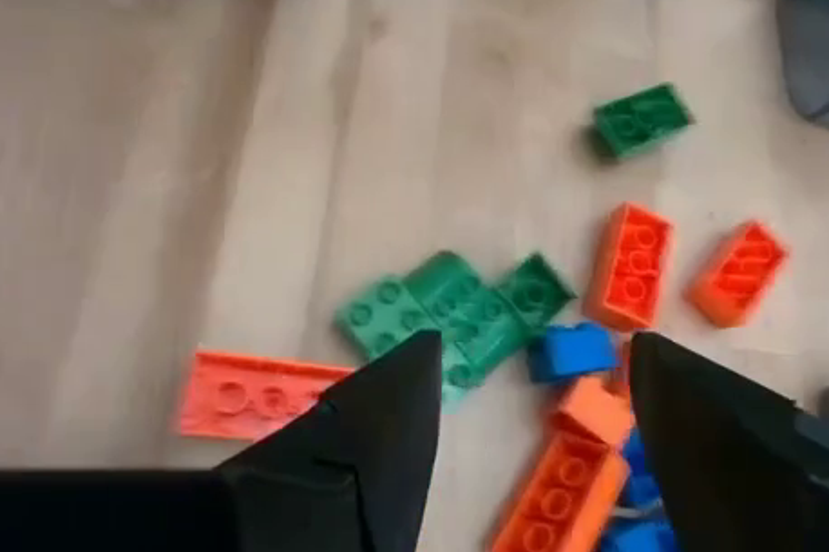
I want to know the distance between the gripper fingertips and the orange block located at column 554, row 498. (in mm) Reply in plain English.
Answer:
Looks like 177 millimetres.
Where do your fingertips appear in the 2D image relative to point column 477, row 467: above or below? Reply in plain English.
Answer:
The fingertips appear above point column 477, row 467 in the 2D image.
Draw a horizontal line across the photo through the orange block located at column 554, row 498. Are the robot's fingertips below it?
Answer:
No.
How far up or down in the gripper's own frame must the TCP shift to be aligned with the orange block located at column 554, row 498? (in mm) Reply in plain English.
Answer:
Move 139 millimetres down.
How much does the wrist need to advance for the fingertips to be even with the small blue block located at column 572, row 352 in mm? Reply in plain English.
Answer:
143 millimetres more.
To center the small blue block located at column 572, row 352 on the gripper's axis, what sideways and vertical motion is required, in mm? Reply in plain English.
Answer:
Shift 29 millimetres right and 84 millimetres down.
